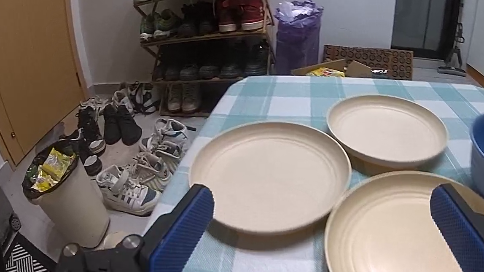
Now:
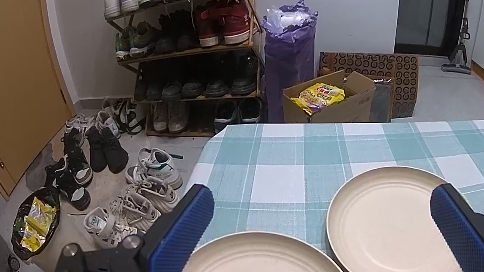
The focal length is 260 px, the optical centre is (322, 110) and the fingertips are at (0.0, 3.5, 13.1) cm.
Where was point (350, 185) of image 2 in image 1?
[345, 103]
